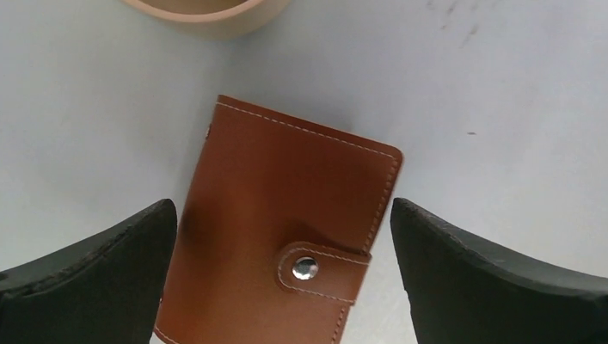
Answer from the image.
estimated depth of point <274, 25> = 15.5 centimeters
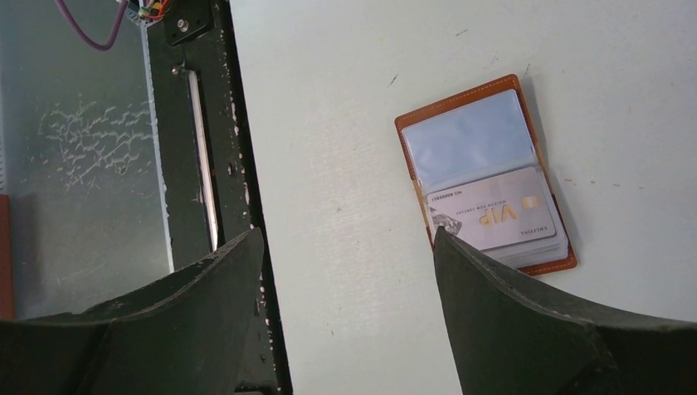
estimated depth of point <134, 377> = 6.2 centimeters
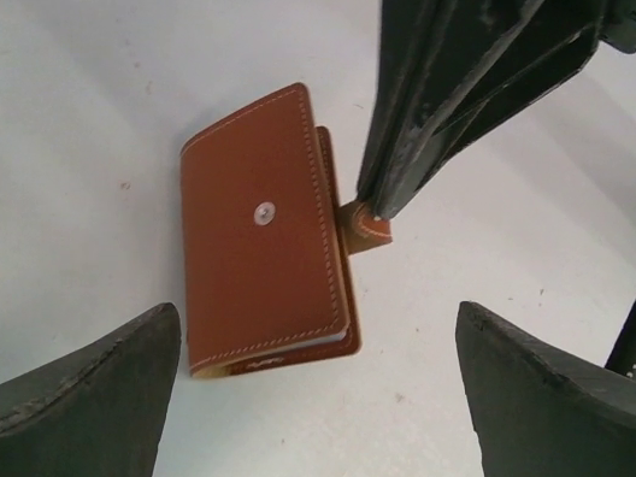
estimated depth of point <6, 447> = 6.7 centimeters
